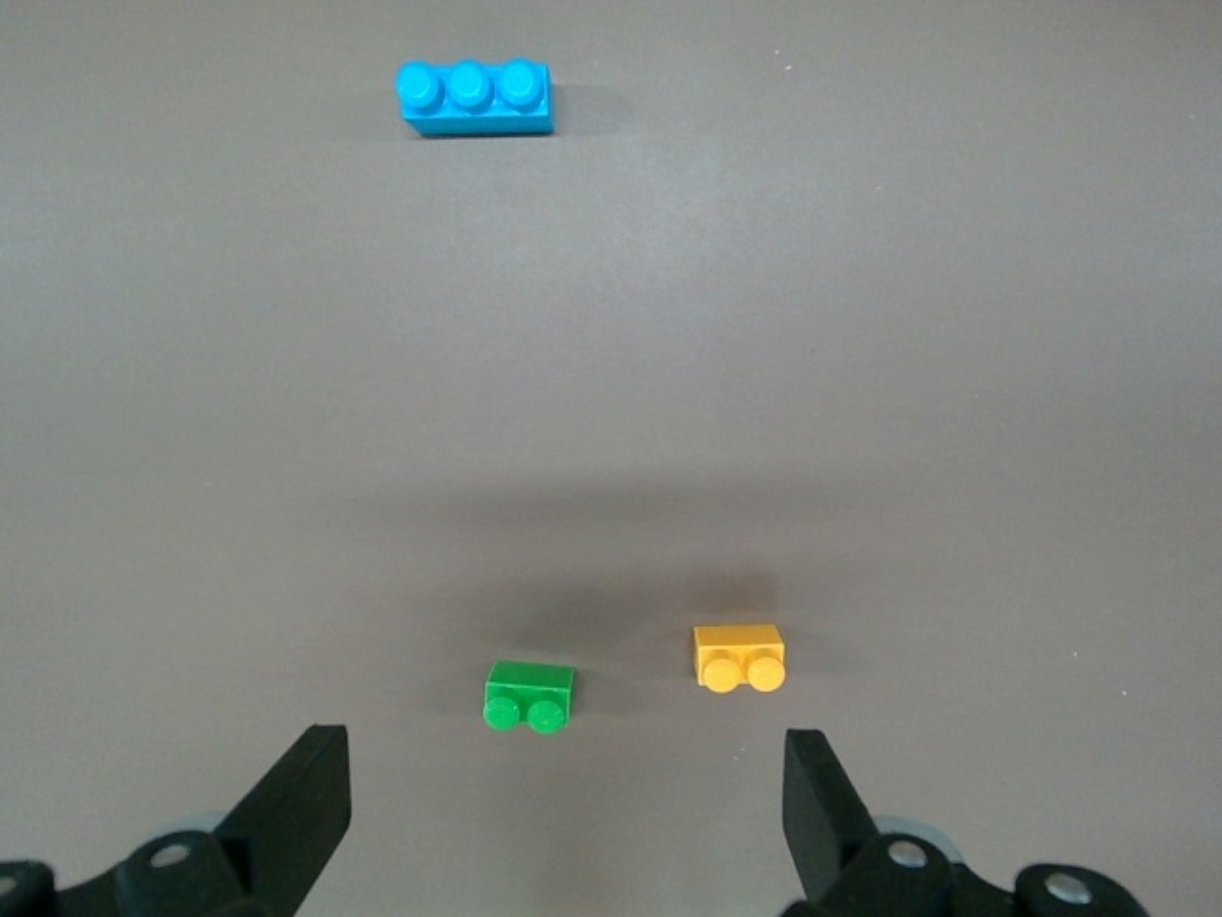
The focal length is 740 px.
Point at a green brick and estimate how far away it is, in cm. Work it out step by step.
Location: (529, 698)
Opposite edges: (486, 693), (571, 702)
Span in pixels = sqrt((571 - 486)**2 + (702 - 693)**2) = 85 px
Real span ~ 6.2 cm
Distance = focal length * real span / span in pixels = 740 * 6.2 / 85 = 54.0 cm
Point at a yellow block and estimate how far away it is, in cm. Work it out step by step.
Location: (739, 658)
Opposite edges: (695, 658), (785, 658)
Span in pixels = 785 - 695 = 90 px
Real span ~ 6.4 cm
Distance = focal length * real span / span in pixels = 740 * 6.4 / 90 = 52.6 cm
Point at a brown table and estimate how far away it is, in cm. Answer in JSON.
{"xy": [957, 342], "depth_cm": 52.6}
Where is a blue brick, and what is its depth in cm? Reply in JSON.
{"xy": [476, 92], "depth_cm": 45.4}
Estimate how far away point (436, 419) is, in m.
0.540
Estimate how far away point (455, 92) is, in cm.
45.5
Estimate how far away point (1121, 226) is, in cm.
51.0
